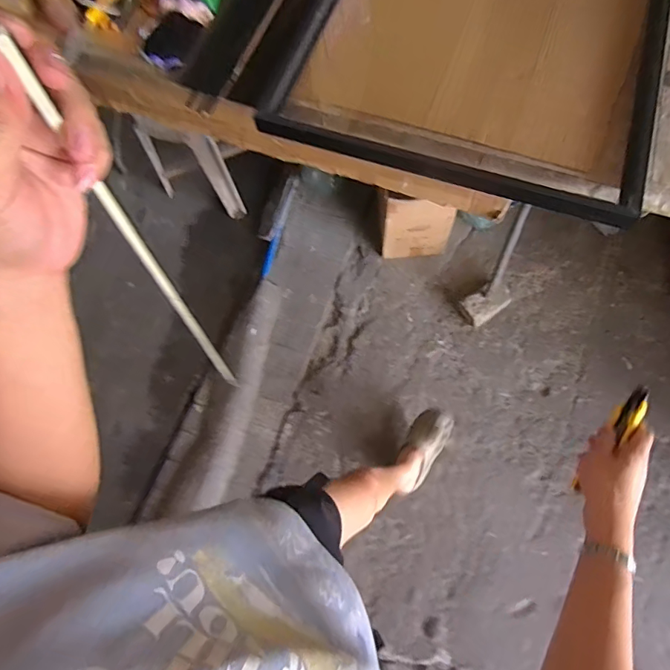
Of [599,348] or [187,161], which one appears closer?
[599,348]

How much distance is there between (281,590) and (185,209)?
1.48 m

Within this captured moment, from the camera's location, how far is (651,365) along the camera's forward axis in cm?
137.9

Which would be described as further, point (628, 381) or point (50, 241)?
point (628, 381)

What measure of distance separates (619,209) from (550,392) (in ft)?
2.59

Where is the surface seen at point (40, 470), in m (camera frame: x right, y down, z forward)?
(-0.188, 0.086, 0.314)

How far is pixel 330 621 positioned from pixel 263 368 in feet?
3.47

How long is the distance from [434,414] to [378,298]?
0.45m

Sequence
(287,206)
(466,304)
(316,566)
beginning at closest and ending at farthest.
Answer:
(316,566), (466,304), (287,206)

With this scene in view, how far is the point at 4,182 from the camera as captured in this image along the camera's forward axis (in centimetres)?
20.3

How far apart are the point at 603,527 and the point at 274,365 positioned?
1.15 metres

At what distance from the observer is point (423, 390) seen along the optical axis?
1.44 meters

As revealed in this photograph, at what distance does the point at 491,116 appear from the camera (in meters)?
0.86

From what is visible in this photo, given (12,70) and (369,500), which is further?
(369,500)

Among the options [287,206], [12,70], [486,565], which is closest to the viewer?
[12,70]

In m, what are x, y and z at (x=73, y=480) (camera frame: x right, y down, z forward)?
(-0.179, 0.098, 0.335)

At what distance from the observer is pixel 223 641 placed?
31.1 centimetres

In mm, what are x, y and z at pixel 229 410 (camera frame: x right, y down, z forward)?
(-323, 228, 1463)

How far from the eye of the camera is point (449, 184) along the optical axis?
94.5 cm

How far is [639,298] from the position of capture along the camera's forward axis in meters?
1.47

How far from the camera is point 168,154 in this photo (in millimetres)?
1537

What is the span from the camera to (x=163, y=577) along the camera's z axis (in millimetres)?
316

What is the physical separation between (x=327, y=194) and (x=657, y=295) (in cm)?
121.3
